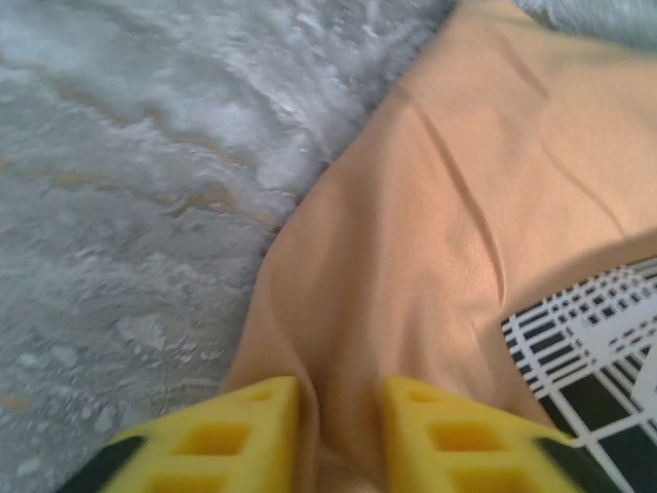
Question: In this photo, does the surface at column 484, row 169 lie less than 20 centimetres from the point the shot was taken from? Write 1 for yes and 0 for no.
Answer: 1

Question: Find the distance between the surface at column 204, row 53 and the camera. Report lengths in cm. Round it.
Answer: about 9 centimetres

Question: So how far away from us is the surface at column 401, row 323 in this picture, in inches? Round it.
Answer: about 4 inches

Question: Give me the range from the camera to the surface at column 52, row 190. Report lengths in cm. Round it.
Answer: about 8 centimetres

